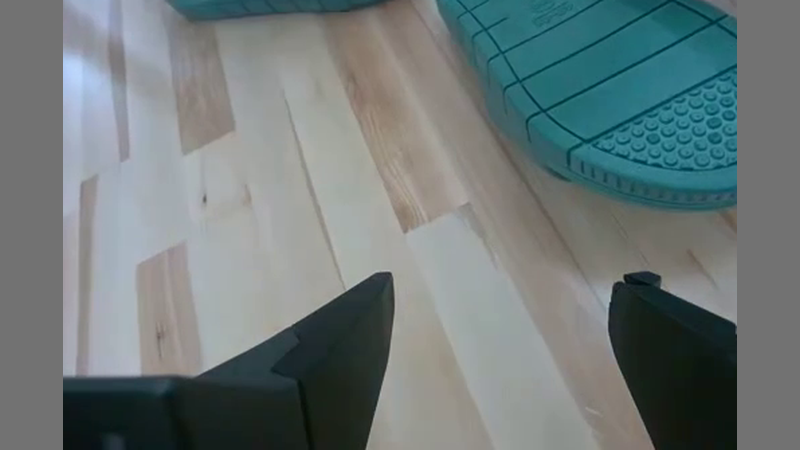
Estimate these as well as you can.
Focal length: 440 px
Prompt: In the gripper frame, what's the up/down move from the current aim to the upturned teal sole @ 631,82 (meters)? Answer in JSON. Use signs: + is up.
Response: {"up_m": 0.042}

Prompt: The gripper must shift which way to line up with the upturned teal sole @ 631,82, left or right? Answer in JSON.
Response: {"result": "right"}

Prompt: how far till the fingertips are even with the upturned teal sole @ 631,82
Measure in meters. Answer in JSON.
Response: {"result_m": 0.099}

